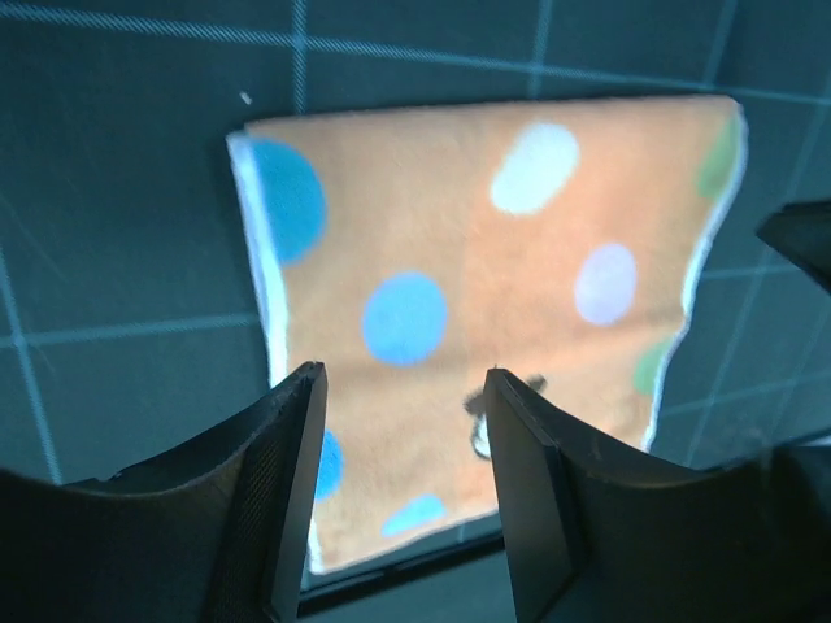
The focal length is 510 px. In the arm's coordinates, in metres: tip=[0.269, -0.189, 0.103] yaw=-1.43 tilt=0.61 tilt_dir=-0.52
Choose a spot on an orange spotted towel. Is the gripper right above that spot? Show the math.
Orange spotted towel: at (434, 247)
Spot straight below the gripper: (331, 288)
Offset right in the picture ≈ 0.049 m
Offset up in the picture ≈ 0.012 m
Picture right, in the arm's axes = (cos(yaw), sin(yaw)) = (cos(-1.43), sin(-1.43)) = (0.140, -0.990)
Picture up, in the arm's axes = (-sin(yaw), cos(yaw)) = (0.990, 0.140)
Move = offset right · picture right + offset up · picture up = 0.049 · (0.140, -0.990) + 0.012 · (0.990, 0.140) = (0.019, -0.047) m
Target = tip + move = (0.269, -0.189) + (0.019, -0.047) = (0.288, -0.236) m
Distance to move = √(0.019² + (-0.047)²) = 0.051 m
Lined up (within 0.02 m)? 0.051 ≥ 0.02, so no
